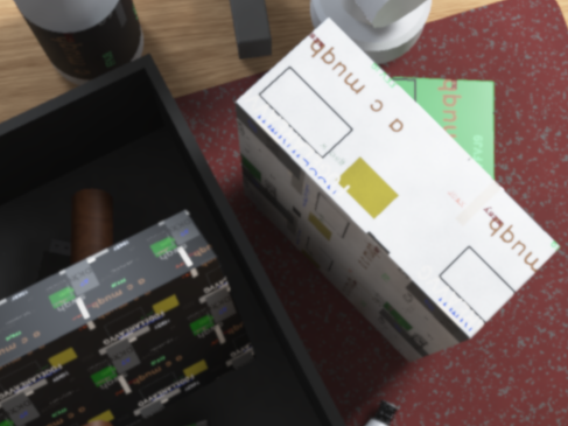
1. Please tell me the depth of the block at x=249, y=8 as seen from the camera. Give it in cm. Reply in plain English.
The block at x=249, y=8 appears at a camera distance of 67.7 cm.
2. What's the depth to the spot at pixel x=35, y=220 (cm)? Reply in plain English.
The camera sees the spot at pixel x=35, y=220 at a depth of 67.6 cm.
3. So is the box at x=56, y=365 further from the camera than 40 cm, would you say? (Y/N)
Y
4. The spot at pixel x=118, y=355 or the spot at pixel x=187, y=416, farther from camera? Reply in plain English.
Ranking the spot at pixel x=118, y=355 and the spot at pixel x=187, y=416 by depth, the farther comes out as the spot at pixel x=187, y=416.
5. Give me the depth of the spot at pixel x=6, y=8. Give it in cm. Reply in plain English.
The distance between the camera and the spot at pixel x=6, y=8 comes out to 70.8 cm.
